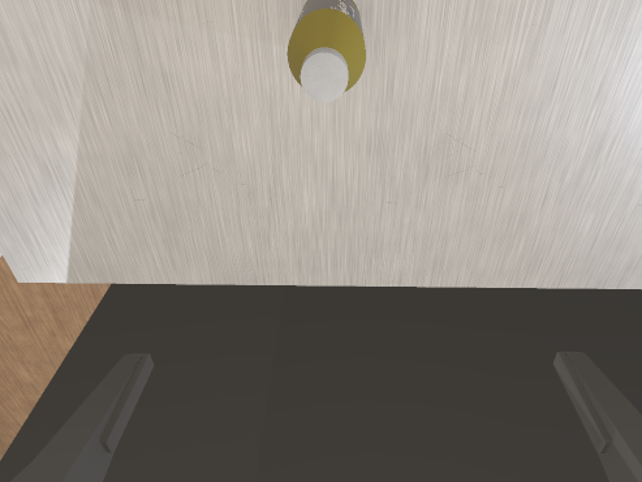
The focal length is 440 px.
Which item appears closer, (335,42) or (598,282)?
(335,42)

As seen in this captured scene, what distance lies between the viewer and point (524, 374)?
698 millimetres

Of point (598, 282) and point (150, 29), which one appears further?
point (598, 282)

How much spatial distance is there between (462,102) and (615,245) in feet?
0.95

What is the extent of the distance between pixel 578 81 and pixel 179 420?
66.5cm

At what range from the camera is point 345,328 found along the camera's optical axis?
78.7 cm

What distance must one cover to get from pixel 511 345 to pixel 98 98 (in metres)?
0.71

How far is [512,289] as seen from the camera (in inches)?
33.93

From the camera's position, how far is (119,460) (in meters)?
0.60

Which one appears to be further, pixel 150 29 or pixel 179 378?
pixel 179 378

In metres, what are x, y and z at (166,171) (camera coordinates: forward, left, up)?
(0.515, 0.177, 0.080)

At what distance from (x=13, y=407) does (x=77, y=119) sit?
192.4cm

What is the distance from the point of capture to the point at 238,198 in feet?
1.75

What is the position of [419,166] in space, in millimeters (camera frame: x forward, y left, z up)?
(497, -113, 84)

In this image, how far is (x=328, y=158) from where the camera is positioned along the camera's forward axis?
49.7 cm

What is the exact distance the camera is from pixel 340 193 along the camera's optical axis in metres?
0.52

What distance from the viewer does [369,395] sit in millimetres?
675
